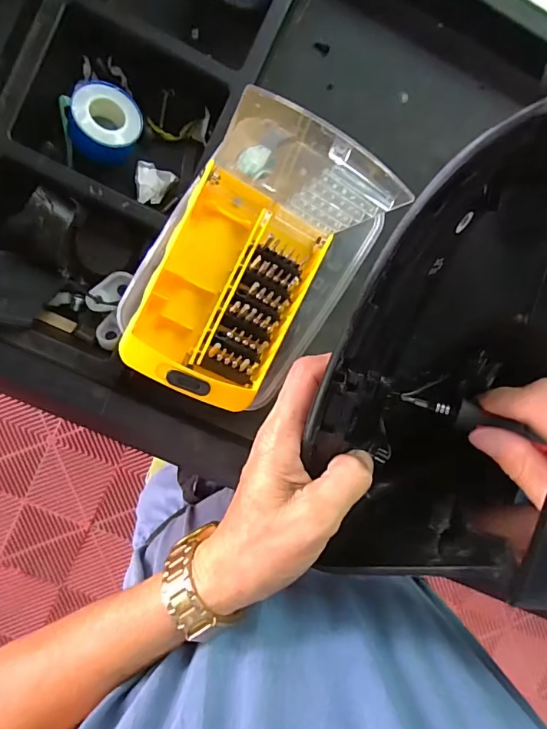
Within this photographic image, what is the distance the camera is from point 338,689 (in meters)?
0.23

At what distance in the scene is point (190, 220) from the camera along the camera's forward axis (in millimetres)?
286

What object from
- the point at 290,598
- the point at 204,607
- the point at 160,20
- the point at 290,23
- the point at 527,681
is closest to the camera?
the point at 204,607

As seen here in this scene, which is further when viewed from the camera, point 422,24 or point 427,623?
point 422,24

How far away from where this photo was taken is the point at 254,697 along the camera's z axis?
0.22m

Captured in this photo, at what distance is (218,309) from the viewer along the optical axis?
286 millimetres

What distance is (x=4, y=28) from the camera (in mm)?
298

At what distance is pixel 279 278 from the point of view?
0.29m

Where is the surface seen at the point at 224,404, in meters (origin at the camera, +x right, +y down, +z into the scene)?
(-0.031, 0.025, 0.289)

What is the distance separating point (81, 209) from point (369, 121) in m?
0.23

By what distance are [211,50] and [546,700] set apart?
6.064 feet

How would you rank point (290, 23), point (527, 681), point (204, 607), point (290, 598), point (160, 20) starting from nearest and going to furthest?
1. point (204, 607)
2. point (290, 598)
3. point (290, 23)
4. point (160, 20)
5. point (527, 681)

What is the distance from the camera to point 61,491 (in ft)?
4.26

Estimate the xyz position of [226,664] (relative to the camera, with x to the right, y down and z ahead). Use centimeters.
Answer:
(-2.5, 15.8, 24.0)

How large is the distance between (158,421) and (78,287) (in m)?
0.12

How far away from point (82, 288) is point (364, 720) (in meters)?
0.33

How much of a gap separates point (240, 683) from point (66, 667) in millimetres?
96

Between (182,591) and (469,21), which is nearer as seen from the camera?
(182,591)

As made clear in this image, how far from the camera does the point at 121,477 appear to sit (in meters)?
1.33

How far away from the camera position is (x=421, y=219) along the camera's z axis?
17.1 cm

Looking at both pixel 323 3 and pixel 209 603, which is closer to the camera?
pixel 209 603

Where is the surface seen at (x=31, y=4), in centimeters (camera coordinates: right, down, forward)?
(-16.0, -23.8, 30.2)

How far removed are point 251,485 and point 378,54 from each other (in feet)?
1.11
